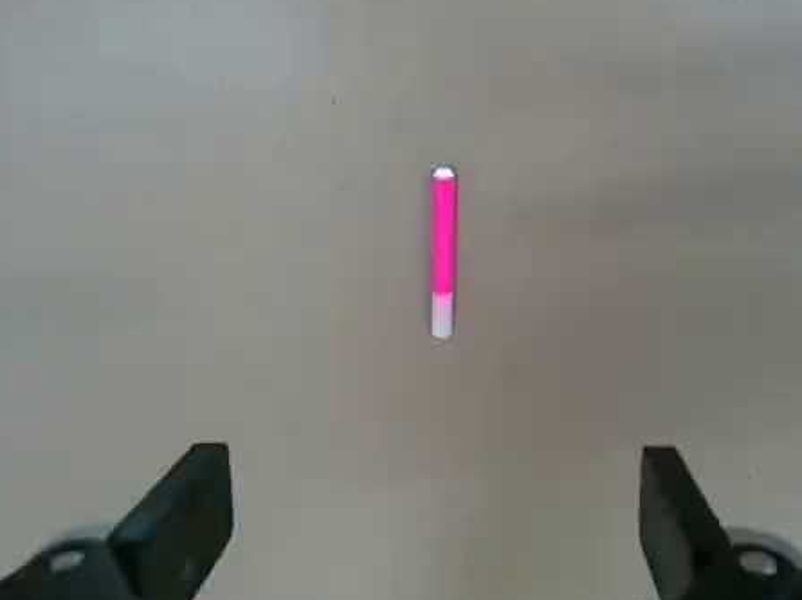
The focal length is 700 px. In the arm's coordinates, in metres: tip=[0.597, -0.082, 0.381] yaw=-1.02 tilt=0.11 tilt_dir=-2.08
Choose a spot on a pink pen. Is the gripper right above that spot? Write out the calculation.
Pink pen: pixel (444, 253)
Where the gripper would land: (446, 185)
Gap right in the image ≈ -0.003 m
Gap up in the image ≈ -0.052 m
Image right, in the arm's axes = (cos(yaw), sin(yaw)) = (cos(-1.02), sin(-1.02)) = (0.523, -0.852)
Image up, in the arm's axes = (-sin(yaw), cos(yaw)) = (0.852, 0.523)
Move = gap right × image right + gap up × image up = -0.003 × (0.523, -0.852) + (-0.052) × (0.852, 0.523) = (-0.046, -0.025) m
New position = tip + move = (0.597, -0.082) + (-0.046, -0.025) = (0.551, -0.107) m
Length of the move = √((-0.046)² + (-0.025)²) = 0.052 m
Lined up (within 0.02 m)? 0.052 ≥ 0.02, so no
